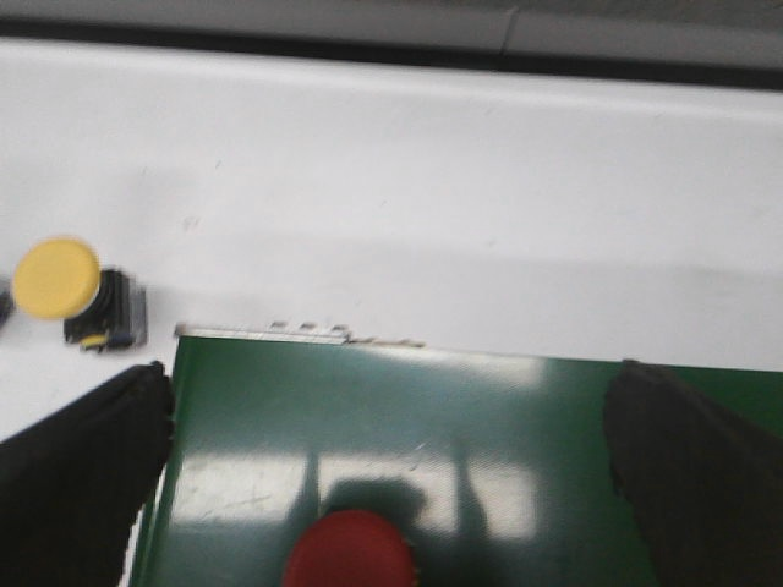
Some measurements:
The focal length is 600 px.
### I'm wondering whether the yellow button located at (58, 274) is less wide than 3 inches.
Yep.

